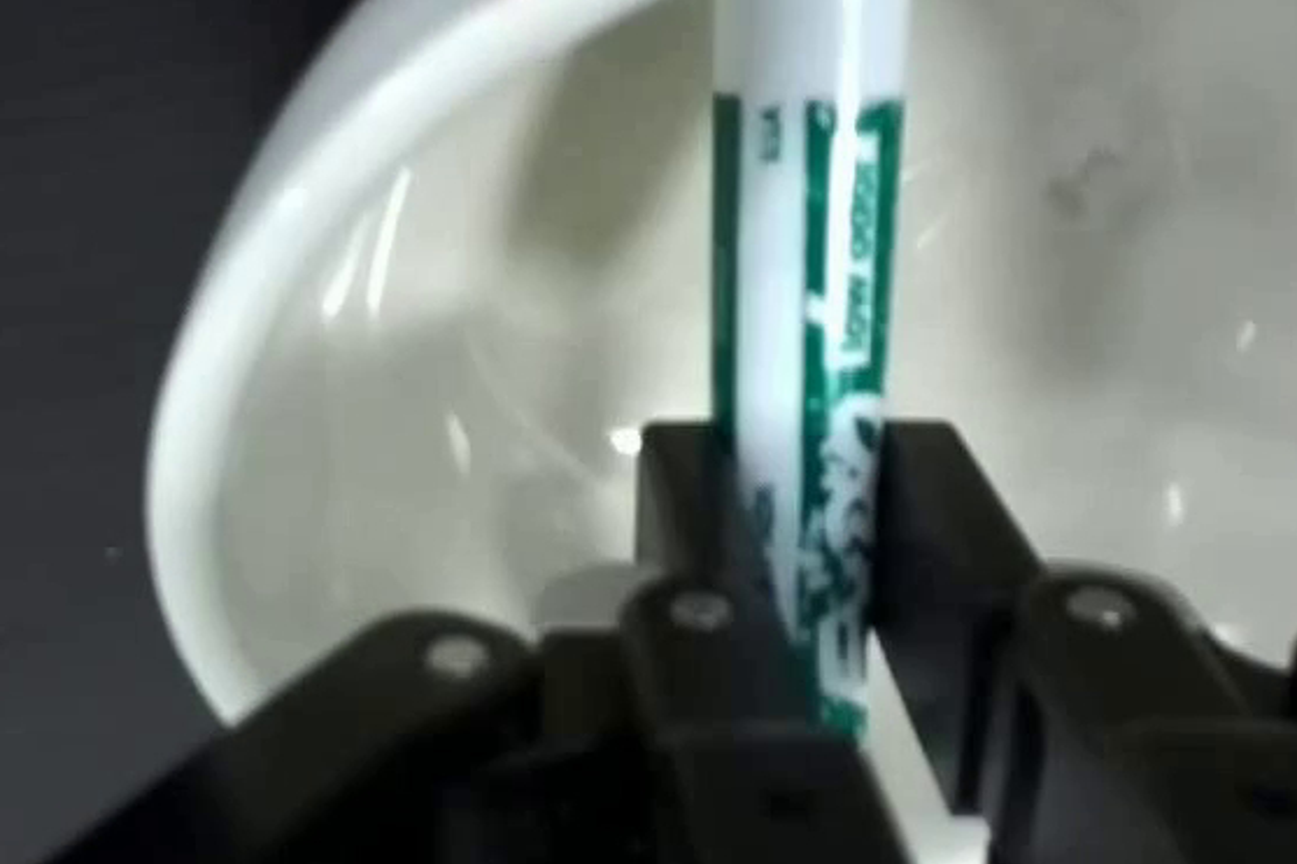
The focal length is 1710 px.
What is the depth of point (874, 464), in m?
0.155
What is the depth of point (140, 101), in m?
0.180
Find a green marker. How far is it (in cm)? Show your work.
Position in the image: (816, 273)
Edges: (713, 315), (887, 324)
Apparent size = √((887 − 713)² + (324 − 315)²) = 174 px
Actual size ≈ 1.5 cm
Depth = focal length × actual size / apparent size = 1710 × 1.5 / 174 = 14.7 cm
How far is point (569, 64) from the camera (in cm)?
17.2
